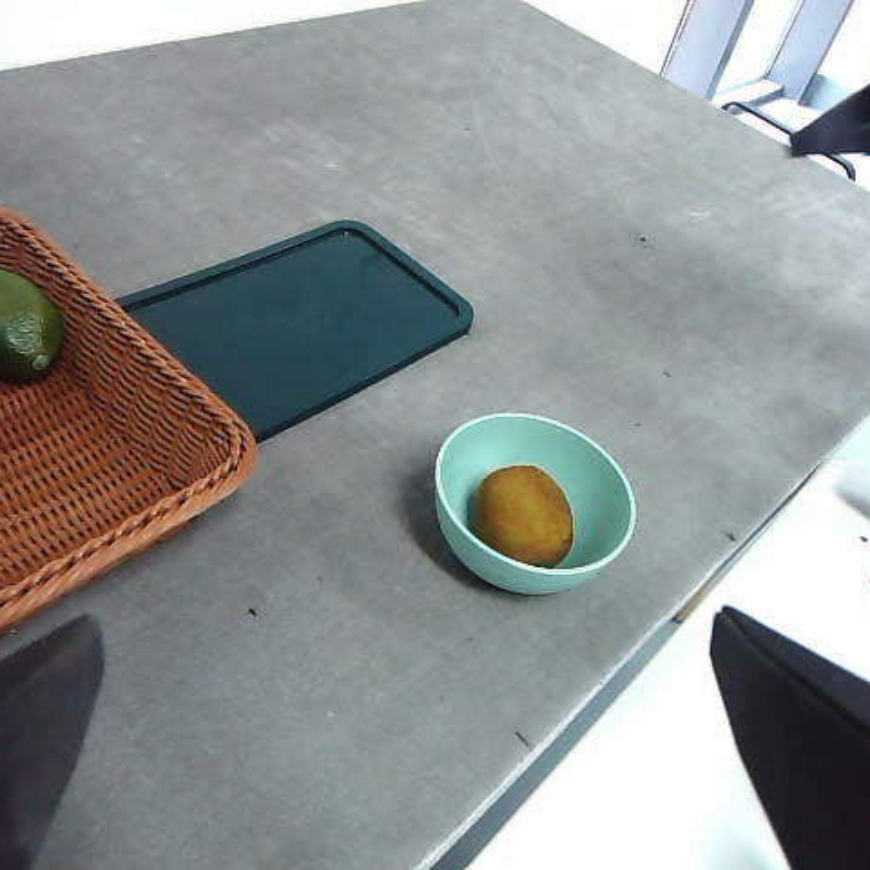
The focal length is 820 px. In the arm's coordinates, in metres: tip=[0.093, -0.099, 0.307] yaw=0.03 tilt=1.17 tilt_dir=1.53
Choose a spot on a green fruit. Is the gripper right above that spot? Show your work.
Green fruit: at (8, 321)
Spot straight below the gripper: below the picture
Gap right in the picture ≈ -0.205 m
Gap up in the picture ≈ 0.326 m
Picture right, in the arm's axes = (cos(yaw), sin(yaw)) = (cos(0.03), sin(0.03)) = (1.000, 0.030)
Picture up, in the arm's axes = (-sin(yaw), cos(yaw)) = (-0.030, 1.000)
Move = gap right × picture right + gap up × picture up = -0.205 × (1.000, 0.030) + 0.326 × (-0.030, 1.000) = (-0.215, 0.320) m
Target = tip + move = (0.093, -0.099) + (-0.215, 0.320) = (-0.122, 0.221) m
Distance to move = √((-0.215)² + 0.320²) = 0.386 m
Lined up (within 0.02 m)? 0.386 ≥ 0.02, so no
